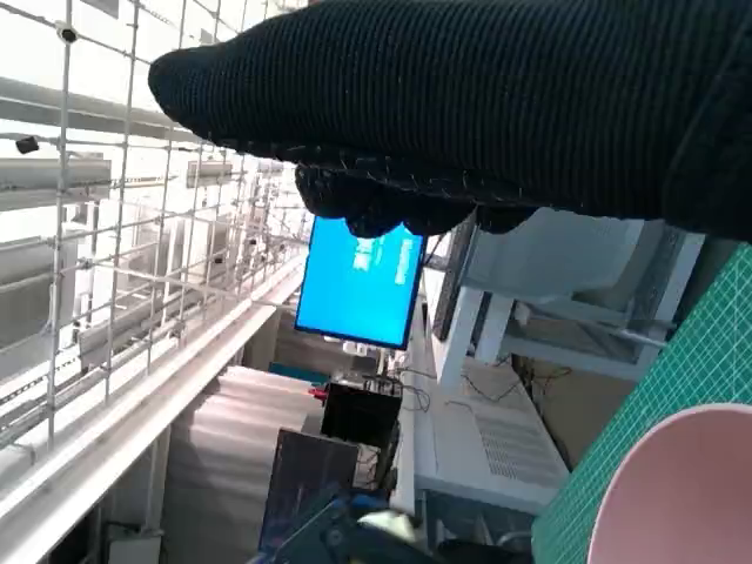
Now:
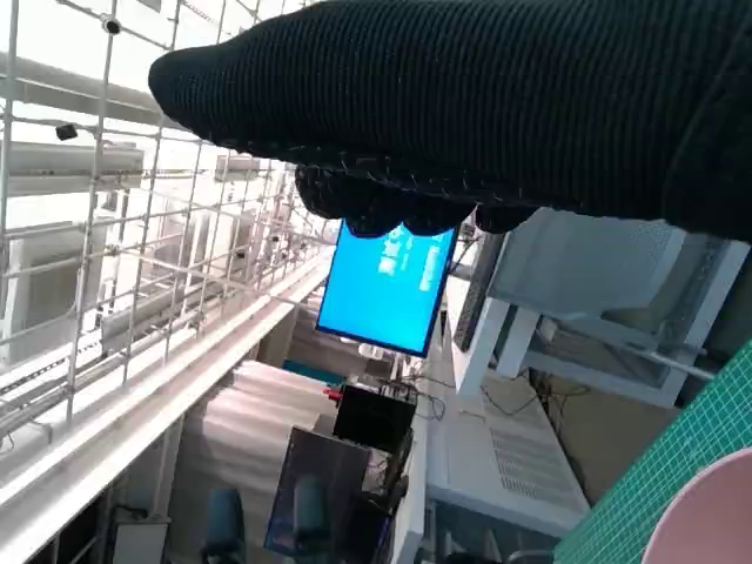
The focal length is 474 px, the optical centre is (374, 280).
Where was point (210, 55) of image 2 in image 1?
on the gripper
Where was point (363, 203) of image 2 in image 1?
on the gripper
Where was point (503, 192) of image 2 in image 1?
on the gripper
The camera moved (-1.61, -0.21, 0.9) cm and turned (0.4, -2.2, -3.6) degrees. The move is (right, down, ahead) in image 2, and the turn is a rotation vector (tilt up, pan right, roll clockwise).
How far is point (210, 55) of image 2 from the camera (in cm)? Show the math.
In image 1: it moves with the camera, so can't triangulate
Depth by eye ≈ 7.6 cm
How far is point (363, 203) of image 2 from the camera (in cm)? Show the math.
In image 1: it moves with the camera, so can't triangulate
Depth by eye ≈ 10.7 cm
